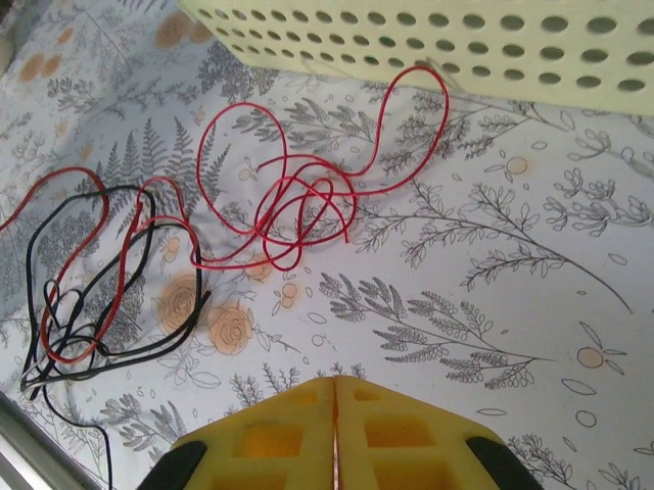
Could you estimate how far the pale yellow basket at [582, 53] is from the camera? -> 0.150 metres.
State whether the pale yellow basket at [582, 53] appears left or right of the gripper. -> Right.
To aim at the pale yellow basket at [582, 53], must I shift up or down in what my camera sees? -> Up.
